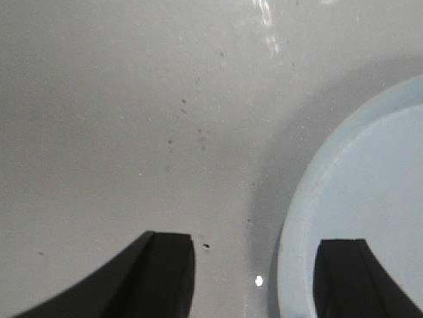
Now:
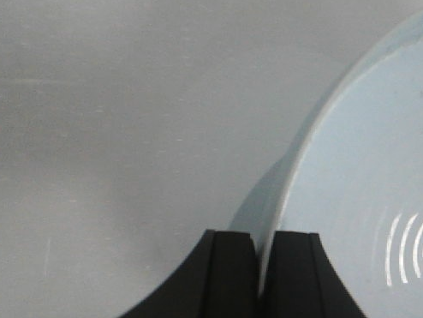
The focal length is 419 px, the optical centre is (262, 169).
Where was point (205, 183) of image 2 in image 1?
out of view
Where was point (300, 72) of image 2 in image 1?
out of view
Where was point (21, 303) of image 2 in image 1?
out of view
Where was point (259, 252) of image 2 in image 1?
on the gripper
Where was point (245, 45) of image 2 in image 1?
out of view
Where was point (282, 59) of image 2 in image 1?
out of view
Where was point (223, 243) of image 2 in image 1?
on the gripper
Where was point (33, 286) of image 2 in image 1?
out of view
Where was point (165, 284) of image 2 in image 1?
on the gripper
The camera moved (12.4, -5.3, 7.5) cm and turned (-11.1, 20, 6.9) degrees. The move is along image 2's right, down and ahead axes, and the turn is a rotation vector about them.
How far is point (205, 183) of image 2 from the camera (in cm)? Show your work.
Same point in image 1: out of view, so can't triangulate
Depth by eye ≈ 18.4 cm
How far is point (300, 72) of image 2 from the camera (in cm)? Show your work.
Same point in image 1: out of view, so can't triangulate
Depth by eye ≈ 19.7 cm
